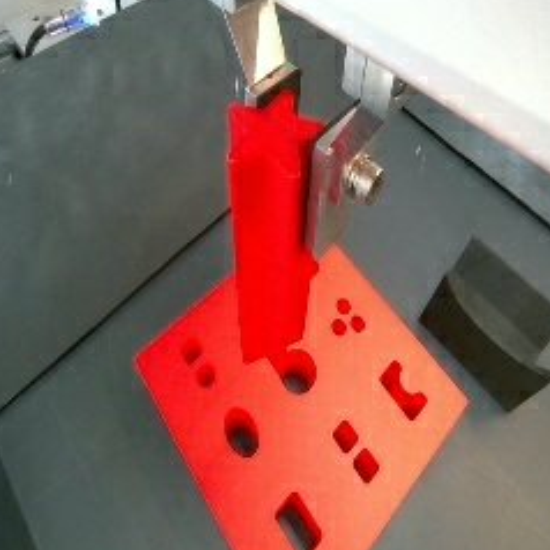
What is the depth value of the red block near (331, 458)?
A: 18 centimetres
B: 31 centimetres
C: 10 centimetres
D: 6 centimetres
Answer: B
Find the depth of pixel (387, 271).
A: 46 centimetres
B: 15 centimetres
C: 26 centimetres
Answer: A
What is the distance between the red peg near (269, 241) and the red block near (331, 458), measured point to point?
A: 22 centimetres
B: 93 centimetres
C: 36 centimetres
D: 58 centimetres
Answer: A
How far does the camera sit from pixel (45, 125)?
A: 36 centimetres
B: 59 centimetres
C: 159 centimetres
D: 97 centimetres
Answer: A
The red peg near (269, 241) or pixel (98, 259), farther from camera?
A: pixel (98, 259)
B: the red peg near (269, 241)
Answer: A
Tell me how far into the scene pixel (17, 142) sits, measured from the camera.
A: 89 centimetres
B: 56 centimetres
C: 35 centimetres
D: 143 centimetres
Answer: C
farther from camera: pixel (35, 544) or pixel (49, 340)?
A: pixel (35, 544)
B: pixel (49, 340)
Answer: B
